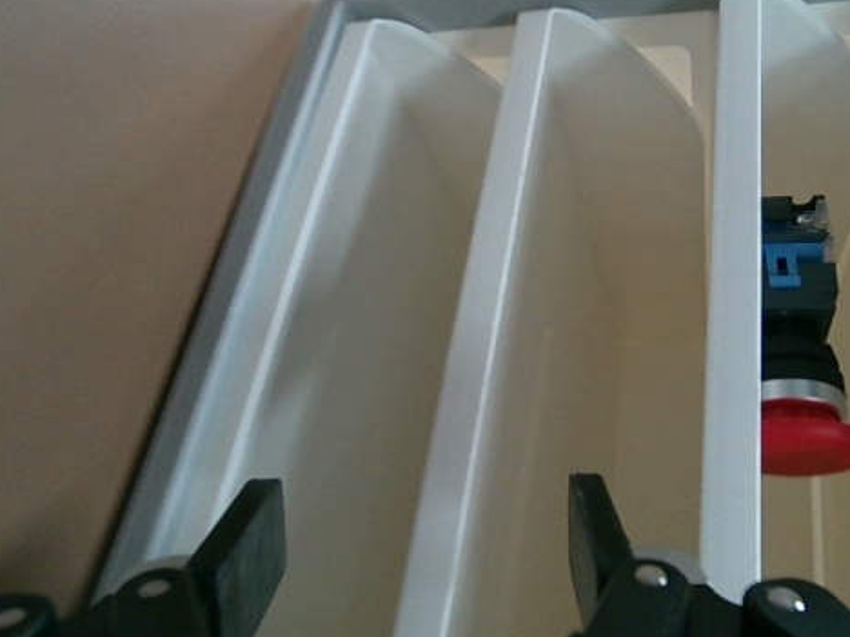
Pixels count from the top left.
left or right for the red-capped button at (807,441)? right
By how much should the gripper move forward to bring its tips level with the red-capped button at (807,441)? 1.3 cm
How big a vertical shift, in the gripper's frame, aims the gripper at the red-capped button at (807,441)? up by 1.1 cm
